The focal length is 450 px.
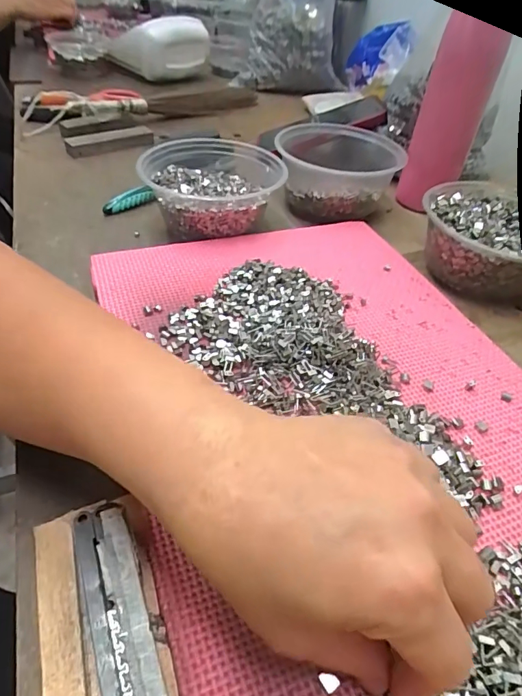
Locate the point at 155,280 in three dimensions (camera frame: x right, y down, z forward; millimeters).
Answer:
(-84, -53, 356)

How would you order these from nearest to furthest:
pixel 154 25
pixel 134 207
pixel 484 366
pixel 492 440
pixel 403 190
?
pixel 492 440 < pixel 484 366 < pixel 134 207 < pixel 403 190 < pixel 154 25

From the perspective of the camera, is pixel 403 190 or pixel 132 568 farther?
pixel 403 190

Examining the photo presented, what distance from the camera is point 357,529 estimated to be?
5.21 inches

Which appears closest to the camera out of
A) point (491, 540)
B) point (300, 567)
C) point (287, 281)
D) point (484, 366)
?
point (300, 567)

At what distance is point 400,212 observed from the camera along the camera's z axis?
495 millimetres

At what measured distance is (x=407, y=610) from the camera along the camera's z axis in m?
0.124

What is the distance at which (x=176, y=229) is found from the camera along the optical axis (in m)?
0.415

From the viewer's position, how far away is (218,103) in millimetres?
744

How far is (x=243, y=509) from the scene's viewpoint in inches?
5.37

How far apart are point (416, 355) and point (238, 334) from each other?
126 mm

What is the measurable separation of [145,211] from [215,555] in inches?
15.57

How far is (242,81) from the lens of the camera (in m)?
0.820

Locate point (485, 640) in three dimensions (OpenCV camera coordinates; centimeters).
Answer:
(9.2, 12.0, 18.4)

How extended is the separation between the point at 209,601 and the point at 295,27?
87.4 centimetres

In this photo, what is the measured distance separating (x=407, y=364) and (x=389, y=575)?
20.3 cm

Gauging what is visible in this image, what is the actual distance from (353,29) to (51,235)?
0.786 metres

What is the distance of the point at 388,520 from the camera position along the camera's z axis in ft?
0.440

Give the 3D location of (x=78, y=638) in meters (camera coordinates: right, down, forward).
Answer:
(-0.078, 0.124, 0.192)

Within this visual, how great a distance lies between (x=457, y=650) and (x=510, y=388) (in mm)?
211

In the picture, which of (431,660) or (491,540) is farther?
(491,540)

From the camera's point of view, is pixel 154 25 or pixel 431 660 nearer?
pixel 431 660

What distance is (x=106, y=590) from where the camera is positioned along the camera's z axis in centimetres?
17.9
